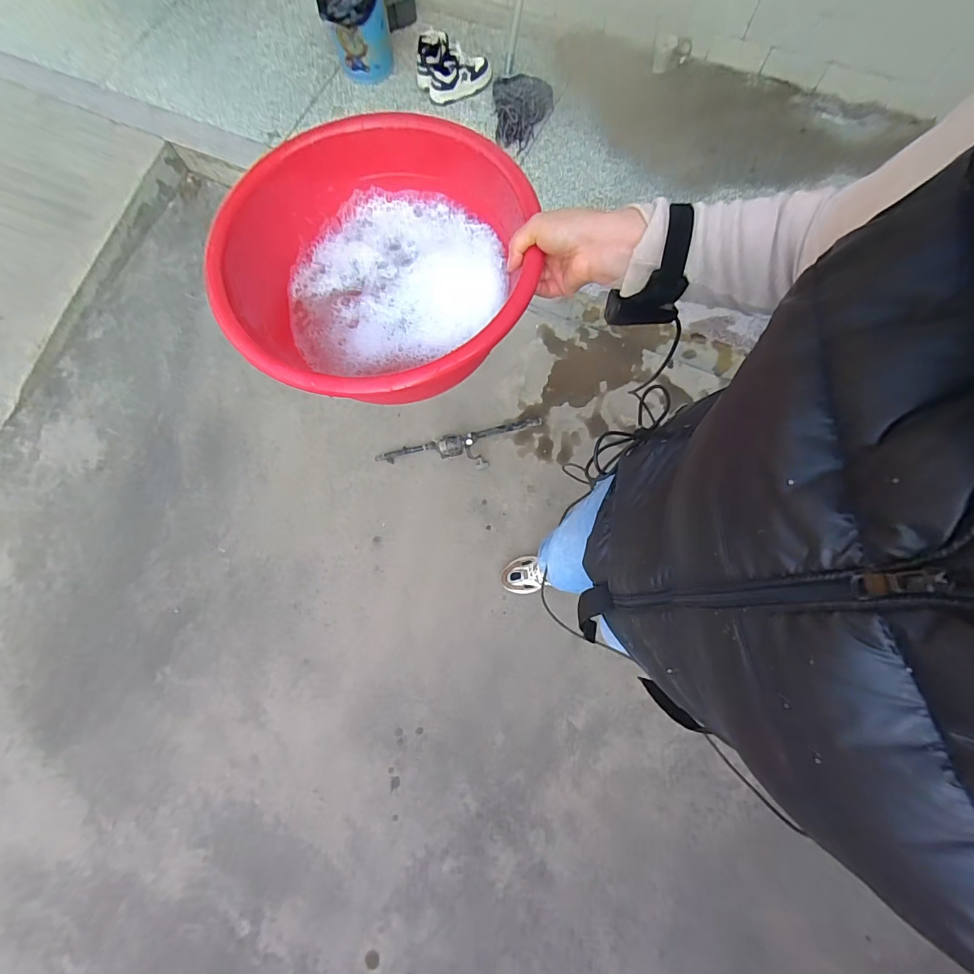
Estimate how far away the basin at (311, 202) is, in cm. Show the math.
Edges: (204, 257), (543, 257)
True size ≈ 39.1 cm
Size in the image = 543 − 204 = 339 px
Focal length ≈ 430 px
Depth = focal length × true size ÷ size in the image = 430 × 39.1 ÷ 339 = 49.6 cm
